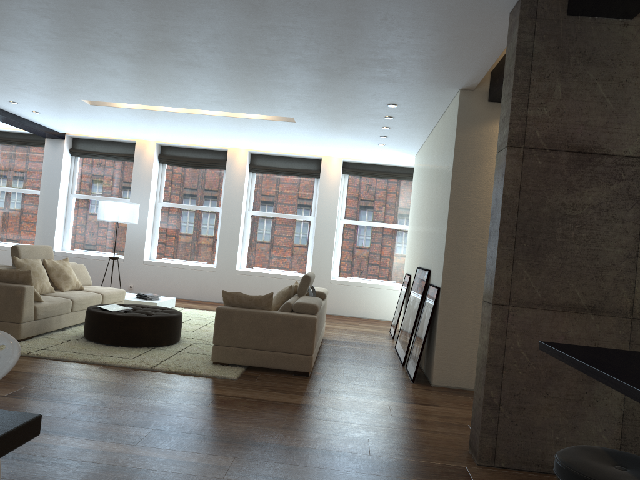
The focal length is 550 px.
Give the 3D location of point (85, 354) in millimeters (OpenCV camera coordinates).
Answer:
(-2257, 1106, 5345)

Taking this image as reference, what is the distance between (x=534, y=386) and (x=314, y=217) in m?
7.80

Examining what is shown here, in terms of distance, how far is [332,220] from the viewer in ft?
34.9

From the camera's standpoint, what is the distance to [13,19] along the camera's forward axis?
15.9 feet

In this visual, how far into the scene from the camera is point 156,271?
10.8 metres

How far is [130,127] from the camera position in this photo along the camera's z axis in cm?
953

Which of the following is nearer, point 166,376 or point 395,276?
point 166,376

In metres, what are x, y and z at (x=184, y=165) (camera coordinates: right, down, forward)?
(-2.71, -1.49, 11.09)

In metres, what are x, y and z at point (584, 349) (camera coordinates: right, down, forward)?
(1.18, 0.49, 2.47)

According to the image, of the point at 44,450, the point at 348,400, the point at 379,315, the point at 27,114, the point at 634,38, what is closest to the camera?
the point at 44,450

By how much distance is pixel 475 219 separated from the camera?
5.55m

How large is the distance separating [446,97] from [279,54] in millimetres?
1938

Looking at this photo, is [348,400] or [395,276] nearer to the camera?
[348,400]

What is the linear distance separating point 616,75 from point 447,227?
234cm

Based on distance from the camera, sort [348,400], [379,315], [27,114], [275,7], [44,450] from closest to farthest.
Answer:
[44,450] → [275,7] → [348,400] → [27,114] → [379,315]

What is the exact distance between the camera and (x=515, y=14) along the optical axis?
3.63 m

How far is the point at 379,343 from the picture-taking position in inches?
309

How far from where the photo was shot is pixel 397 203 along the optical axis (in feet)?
35.9

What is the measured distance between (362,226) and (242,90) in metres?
5.02

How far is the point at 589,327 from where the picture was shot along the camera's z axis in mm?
3473

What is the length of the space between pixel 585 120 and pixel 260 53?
291cm

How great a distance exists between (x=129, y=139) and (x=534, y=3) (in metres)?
8.99

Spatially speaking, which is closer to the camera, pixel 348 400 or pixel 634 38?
pixel 634 38
